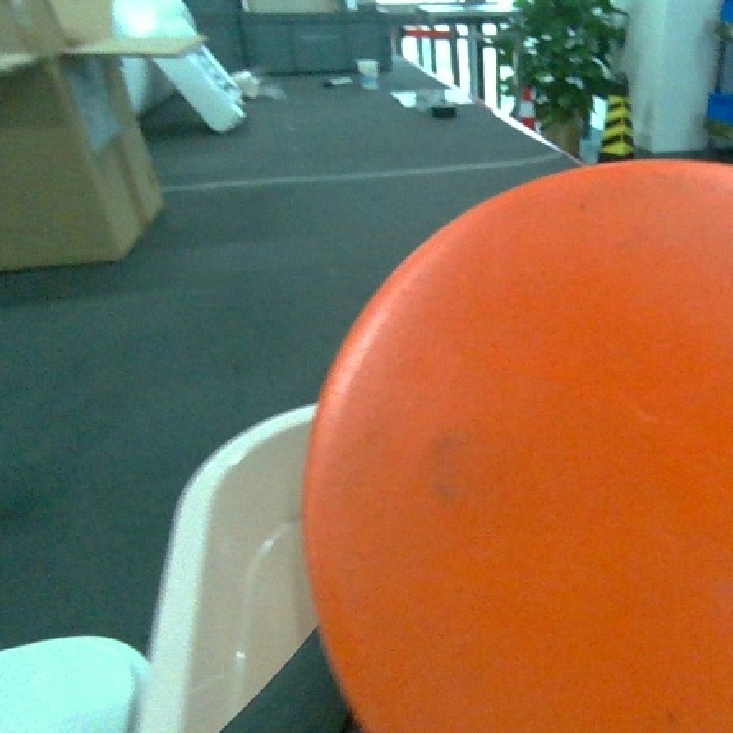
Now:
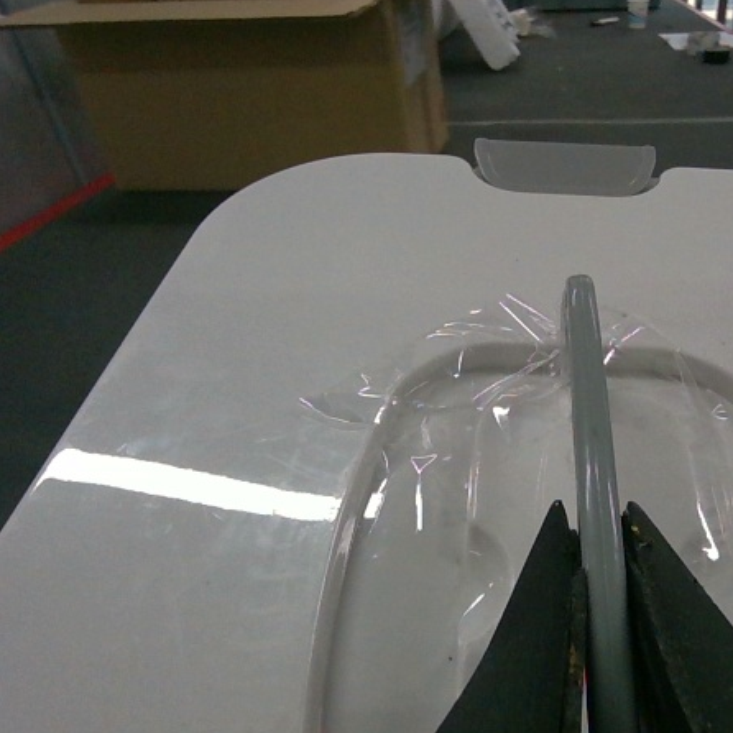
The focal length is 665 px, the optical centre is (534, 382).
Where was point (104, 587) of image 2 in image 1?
out of view
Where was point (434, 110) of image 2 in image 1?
[140, 175]
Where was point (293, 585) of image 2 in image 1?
out of view
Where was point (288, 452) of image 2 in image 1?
out of view
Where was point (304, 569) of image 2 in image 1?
out of view
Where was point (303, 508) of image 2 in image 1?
out of view
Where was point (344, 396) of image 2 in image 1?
out of view
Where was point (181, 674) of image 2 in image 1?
out of view
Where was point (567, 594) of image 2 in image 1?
on the gripper
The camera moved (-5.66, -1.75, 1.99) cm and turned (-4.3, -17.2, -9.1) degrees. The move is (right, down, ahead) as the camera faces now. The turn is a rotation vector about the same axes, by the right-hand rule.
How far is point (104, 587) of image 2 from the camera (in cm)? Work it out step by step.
Same point in image 1: out of view, so can't triangulate
Depth by eye ≈ 12.4 cm
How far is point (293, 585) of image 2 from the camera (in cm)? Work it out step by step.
Same point in image 1: out of view, so can't triangulate
Depth by eye ≈ 12.3 cm
